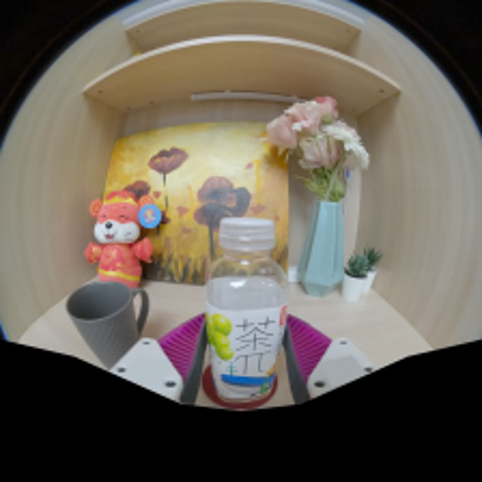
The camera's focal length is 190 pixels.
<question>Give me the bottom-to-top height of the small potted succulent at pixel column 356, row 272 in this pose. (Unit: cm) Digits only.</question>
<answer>9.6</answer>
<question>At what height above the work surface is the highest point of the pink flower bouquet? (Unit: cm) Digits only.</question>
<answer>39.2</answer>
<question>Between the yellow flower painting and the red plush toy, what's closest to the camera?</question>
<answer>red plush toy</answer>
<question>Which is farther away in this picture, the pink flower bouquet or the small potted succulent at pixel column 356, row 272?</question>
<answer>small potted succulent</answer>
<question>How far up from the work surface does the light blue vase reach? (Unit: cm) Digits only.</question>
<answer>19.6</answer>
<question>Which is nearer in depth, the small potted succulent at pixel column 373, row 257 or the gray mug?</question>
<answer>gray mug</answer>
